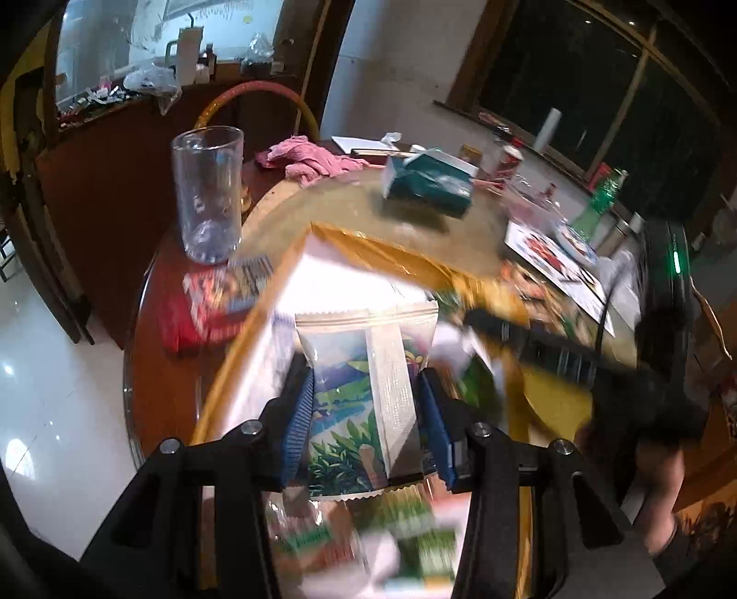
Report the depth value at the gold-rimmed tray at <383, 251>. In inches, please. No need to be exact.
11 inches
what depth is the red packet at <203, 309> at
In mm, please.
226 millimetres
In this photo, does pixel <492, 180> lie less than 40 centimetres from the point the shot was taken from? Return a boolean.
false
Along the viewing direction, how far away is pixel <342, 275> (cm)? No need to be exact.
29 centimetres
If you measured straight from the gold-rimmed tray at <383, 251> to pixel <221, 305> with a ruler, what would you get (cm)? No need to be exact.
16 centimetres
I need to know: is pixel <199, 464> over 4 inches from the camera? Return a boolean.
false
